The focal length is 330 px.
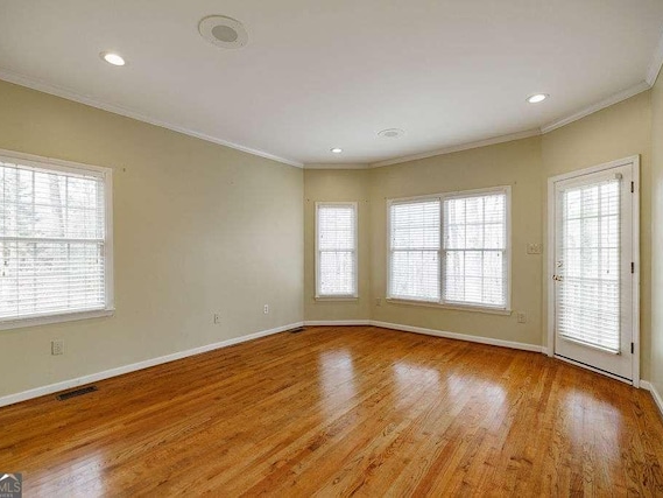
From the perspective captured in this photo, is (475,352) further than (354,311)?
No

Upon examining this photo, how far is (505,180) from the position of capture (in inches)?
173

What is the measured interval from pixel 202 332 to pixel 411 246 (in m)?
3.26

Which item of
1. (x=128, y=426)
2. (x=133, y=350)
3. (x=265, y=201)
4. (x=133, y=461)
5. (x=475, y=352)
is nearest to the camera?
(x=133, y=461)

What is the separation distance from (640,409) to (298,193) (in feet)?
15.2

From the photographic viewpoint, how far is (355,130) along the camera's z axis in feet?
13.4

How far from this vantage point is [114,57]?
97.7 inches

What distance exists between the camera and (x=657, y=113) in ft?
9.27

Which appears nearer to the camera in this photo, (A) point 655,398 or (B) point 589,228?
(A) point 655,398

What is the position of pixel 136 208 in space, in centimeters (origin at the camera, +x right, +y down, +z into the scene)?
(-207, -43, 348)

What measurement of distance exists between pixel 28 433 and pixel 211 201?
2790 millimetres

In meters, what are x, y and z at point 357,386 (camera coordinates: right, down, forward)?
(0.23, 1.27, 3.11)

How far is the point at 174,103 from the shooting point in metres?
3.27

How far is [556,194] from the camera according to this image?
12.8 ft

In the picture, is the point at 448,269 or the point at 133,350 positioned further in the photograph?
the point at 448,269

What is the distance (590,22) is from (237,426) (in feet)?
11.9

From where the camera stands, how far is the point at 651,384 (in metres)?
2.99

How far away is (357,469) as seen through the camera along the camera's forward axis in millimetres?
1933

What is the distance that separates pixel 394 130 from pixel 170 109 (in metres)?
2.52

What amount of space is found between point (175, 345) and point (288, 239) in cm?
227

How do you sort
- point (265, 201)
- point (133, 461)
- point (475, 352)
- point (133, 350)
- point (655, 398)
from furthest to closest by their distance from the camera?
point (265, 201), point (475, 352), point (133, 350), point (655, 398), point (133, 461)

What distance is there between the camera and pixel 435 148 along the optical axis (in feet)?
16.0

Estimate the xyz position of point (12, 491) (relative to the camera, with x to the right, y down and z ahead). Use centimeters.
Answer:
(-169, 128, 171)
